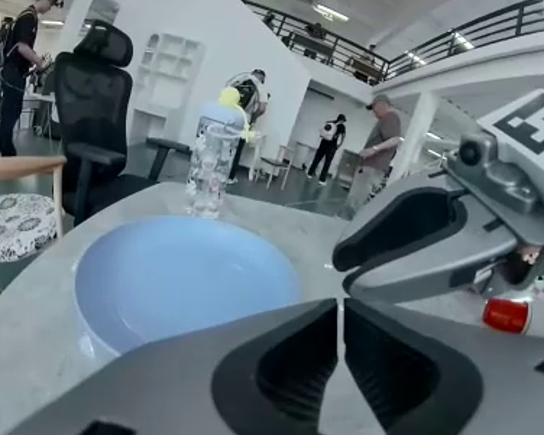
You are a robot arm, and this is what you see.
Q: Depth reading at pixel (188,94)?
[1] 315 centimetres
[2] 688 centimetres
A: [1] 315 centimetres
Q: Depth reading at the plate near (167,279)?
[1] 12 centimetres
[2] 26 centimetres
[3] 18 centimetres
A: [2] 26 centimetres
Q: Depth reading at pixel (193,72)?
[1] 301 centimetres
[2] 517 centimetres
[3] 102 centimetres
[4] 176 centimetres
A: [1] 301 centimetres
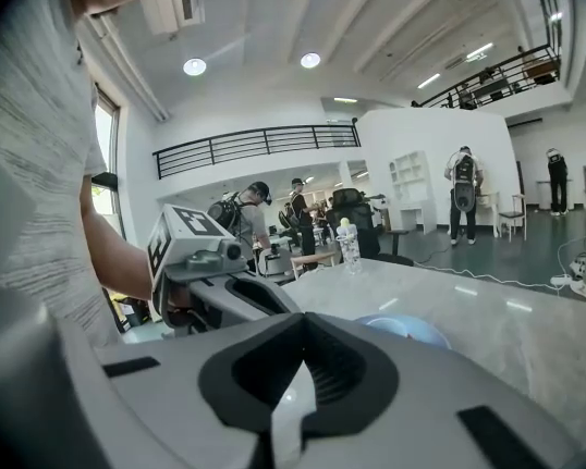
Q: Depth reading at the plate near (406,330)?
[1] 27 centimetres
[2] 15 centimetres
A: [1] 27 centimetres
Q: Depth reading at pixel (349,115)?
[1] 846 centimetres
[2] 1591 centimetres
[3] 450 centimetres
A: [3] 450 centimetres
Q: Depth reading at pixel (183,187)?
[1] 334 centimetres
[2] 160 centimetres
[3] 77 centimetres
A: [1] 334 centimetres
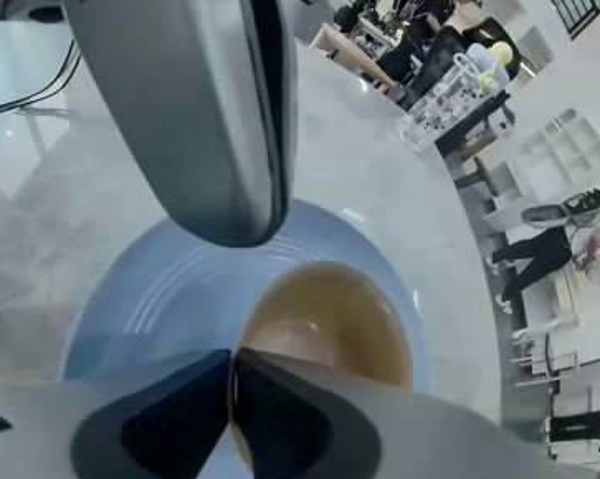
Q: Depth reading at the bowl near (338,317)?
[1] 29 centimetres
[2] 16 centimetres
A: [2] 16 centimetres
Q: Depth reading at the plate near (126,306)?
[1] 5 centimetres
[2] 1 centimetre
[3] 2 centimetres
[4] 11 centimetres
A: [4] 11 centimetres
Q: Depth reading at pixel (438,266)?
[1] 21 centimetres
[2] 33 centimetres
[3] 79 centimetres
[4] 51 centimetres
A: [2] 33 centimetres
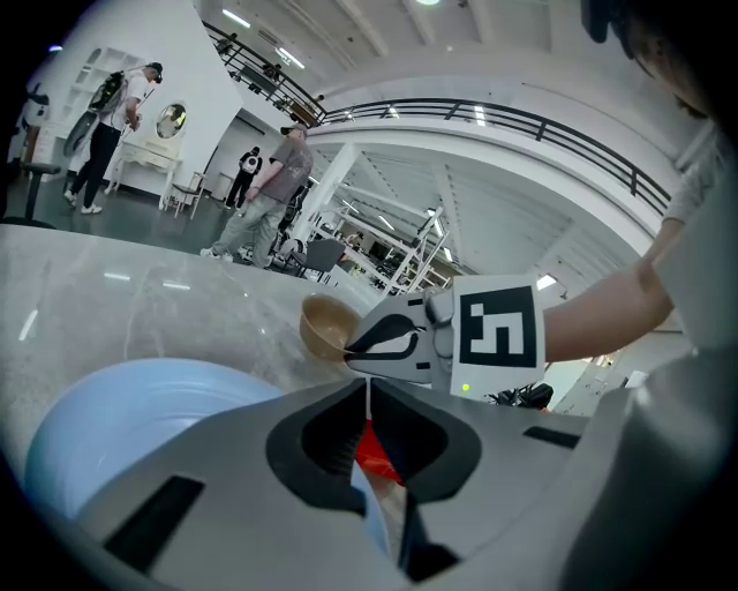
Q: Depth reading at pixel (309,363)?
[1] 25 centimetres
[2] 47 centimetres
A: [1] 25 centimetres
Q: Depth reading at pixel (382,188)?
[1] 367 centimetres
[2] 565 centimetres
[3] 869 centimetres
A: [1] 367 centimetres
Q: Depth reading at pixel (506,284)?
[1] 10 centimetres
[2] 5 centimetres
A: [1] 10 centimetres
